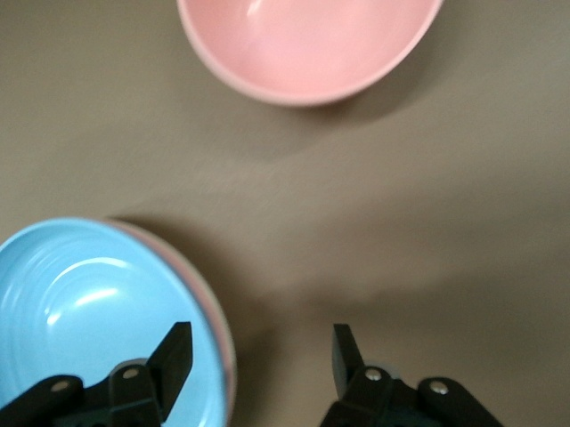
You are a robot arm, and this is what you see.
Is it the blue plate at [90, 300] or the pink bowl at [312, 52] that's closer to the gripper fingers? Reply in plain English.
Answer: It's the blue plate that's closer.
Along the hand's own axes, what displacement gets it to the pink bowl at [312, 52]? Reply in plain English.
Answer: It's 2.7 cm right, 15.5 cm up and 7.0 cm forward.
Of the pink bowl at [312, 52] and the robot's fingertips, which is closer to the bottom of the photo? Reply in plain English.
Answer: The robot's fingertips are nearer the bottom of the photo than the pink bowl at [312, 52].
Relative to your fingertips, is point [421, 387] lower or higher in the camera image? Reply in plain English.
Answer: In the camera image, point [421, 387] appears lower than the fingertips.
